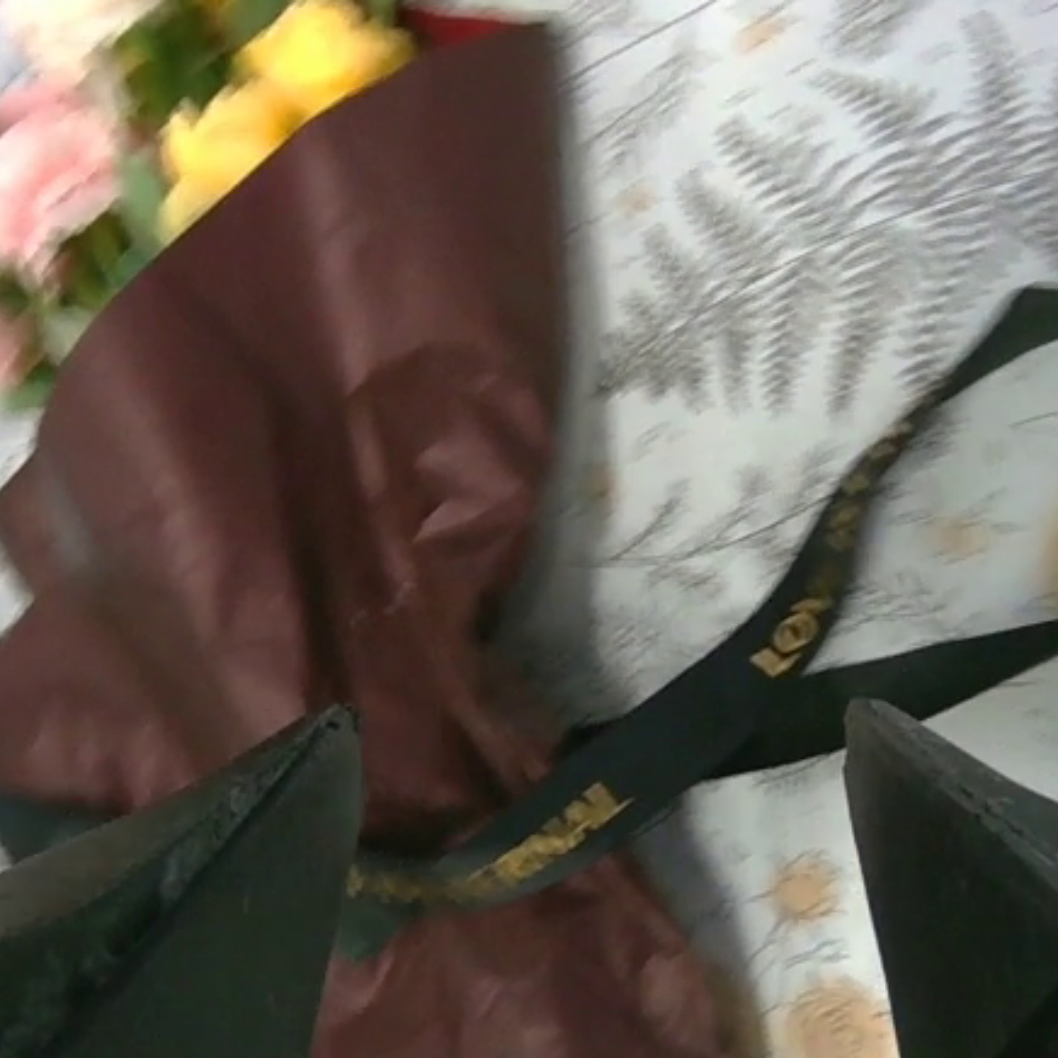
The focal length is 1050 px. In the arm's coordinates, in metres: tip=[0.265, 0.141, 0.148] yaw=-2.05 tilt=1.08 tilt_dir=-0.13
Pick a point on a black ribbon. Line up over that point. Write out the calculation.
Black ribbon: pixel (743, 714)
Spot straight below the gripper: (915, 712)
Error right in the picture ≈ -0.042 m
Error up in the picture ≈ -0.001 m
Picture right, in the arm's axes = (cos(yaw), sin(yaw)) = (cos(-2.05), sin(-2.05)) = (-0.461, -0.887)
Picture up, in the arm's axes = (-sin(yaw), cos(yaw)) = (0.887, -0.461)
Move = error right × picture right + error up × picture up = -0.042 × (-0.461, -0.887) + (-0.001) × (0.887, -0.461) = (0.018, 0.038) m
Target = tip + move = (0.265, 0.141) + (0.018, 0.038) = (0.283, 0.179) m
Distance to move = √(0.018² + 0.038²) = 0.042 m
Lined up before the move (within 0.02 m)? 0.042 ≥ 0.02, so no
